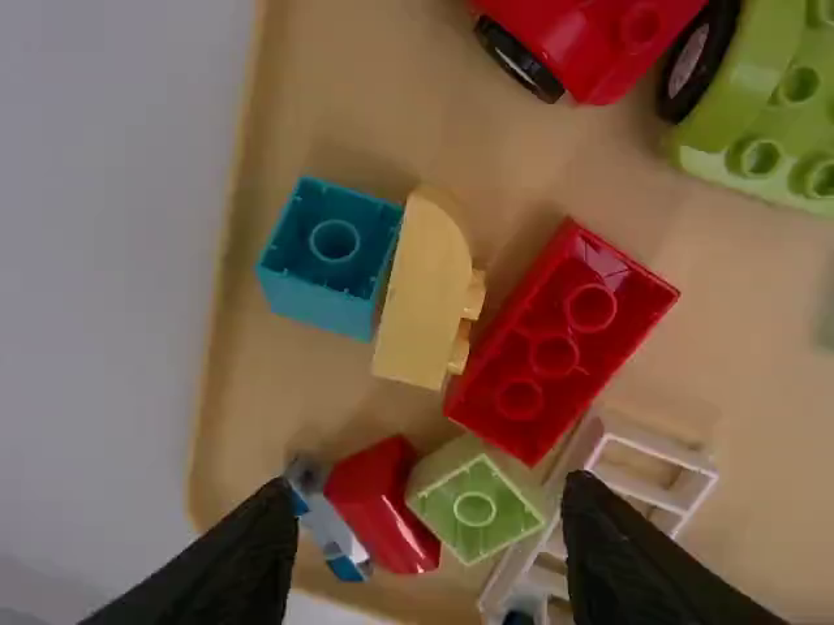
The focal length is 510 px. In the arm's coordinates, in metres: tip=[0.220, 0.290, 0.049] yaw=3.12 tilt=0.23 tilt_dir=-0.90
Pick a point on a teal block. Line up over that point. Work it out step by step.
Teal block: at (314, 304)
Where the gripper would land: (457, 386)
Error right in the picture ~ -0.039 m
Error up in the picture ~ 0.025 m
Picture right, in the arm's axes = (cos(yaw), sin(yaw)) = (cos(3.12), sin(3.12)) = (-1.000, 0.022)
Picture up, in the arm's axes = (-sin(yaw), cos(yaw)) = (-0.022, -1.000)
Move = error right * picture right + error up * picture up = -0.039 * (-1.000, 0.022) + 0.025 * (-0.022, -1.000) = (0.038, -0.026) m
Goal = tip + move = (0.220, 0.290) + (0.038, -0.026) = (0.258, 0.264) m
Length of the move = sqrt(0.038**2 + (-0.026)**2) = 0.046 m
Lined up to begin with (within 0.02 m)? 0.046 >= 0.02, so no
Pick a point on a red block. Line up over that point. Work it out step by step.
Red block: at (560, 344)
Where the gripper would land: (457, 386)
Error right in the picture ~ 0.029 m
Error up in the picture ~ 0.013 m
Picture right, in the arm's axes = (cos(yaw), sin(yaw)) = (cos(3.12), sin(3.12)) = (-1.000, 0.022)
Picture up, in the arm's axes = (-sin(yaw), cos(yaw)) = (-0.022, -1.000)
Move = error right * picture right + error up * picture up = 0.029 * (-1.000, 0.022) + 0.013 * (-0.022, -1.000) = (-0.029, -0.012) m
Goal = tip + move = (0.220, 0.290) + (-0.029, -0.012) = (0.191, 0.278) m
Length of the move = sqrt((-0.029)**2 + (-0.012)**2) = 0.031 m
Lined up to begin with (within 0.02 m)? 0.031 >= 0.02, so no
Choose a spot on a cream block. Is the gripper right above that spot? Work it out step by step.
Cream block: at (420, 300)
Where the gripper would land: (457, 386)
Error right in the picture ~ -0.009 m
Error up in the picture ~ 0.028 m
Picture right, in the arm's axes = (cos(yaw), sin(yaw)) = (cos(3.12), sin(3.12)) = (-1.000, 0.022)
Picture up, in the arm's axes = (-sin(yaw), cos(yaw)) = (-0.022, -1.000)
Move = error right * picture right + error up * picture up = -0.009 * (-1.000, 0.022) + 0.028 * (-0.022, -1.000) = (0.008, -0.028) m
Goal = tip + move = (0.220, 0.290) + (0.008, -0.028) = (0.228, 0.262) m
Length of the move = sqrt(0.008**2 + (-0.028)**2) = 0.029 m
Lined up (within 0.02 m)? 0.029 >= 0.02, so no
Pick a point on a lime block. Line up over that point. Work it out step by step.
Lime block: at (476, 500)
Where the gripper would land: (457, 386)
Error right in the picture ~ 0.006 m
Error up in the picture ~ -0.042 m
Picture right, in the arm's axes = (cos(yaw), sin(yaw)) = (cos(3.12), sin(3.12)) = (-1.000, 0.022)
Picture up, in the arm's axes = (-sin(yaw), cos(yaw)) = (-0.022, -1.000)
Move = error right * picture right + error up * picture up = 0.006 * (-1.000, 0.022) + (-0.042) * (-0.022, -1.000) = (-0.005, 0.042) m
Goal = tip + move = (0.220, 0.290) + (-0.005, 0.042) = (0.215, 0.332) m
Length of the move = sqrt((-0.005)**2 + 0.042**2) = 0.042 m
Lined up to begin with (within 0.02 m)? 0.042 >= 0.02, so no
